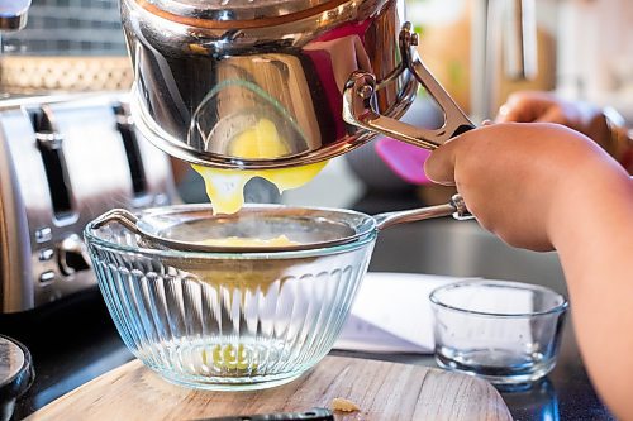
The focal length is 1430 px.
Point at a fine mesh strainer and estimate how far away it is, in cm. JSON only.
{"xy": [265, 225], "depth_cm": 112.3}
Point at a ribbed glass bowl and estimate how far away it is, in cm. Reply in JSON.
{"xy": [227, 306], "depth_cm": 99.7}
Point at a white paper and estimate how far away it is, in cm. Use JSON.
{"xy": [393, 314], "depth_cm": 123.4}
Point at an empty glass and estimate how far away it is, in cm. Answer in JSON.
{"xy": [498, 330], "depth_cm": 110.6}
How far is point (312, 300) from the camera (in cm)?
101.6
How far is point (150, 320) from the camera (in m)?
1.014
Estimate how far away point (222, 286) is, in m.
0.988
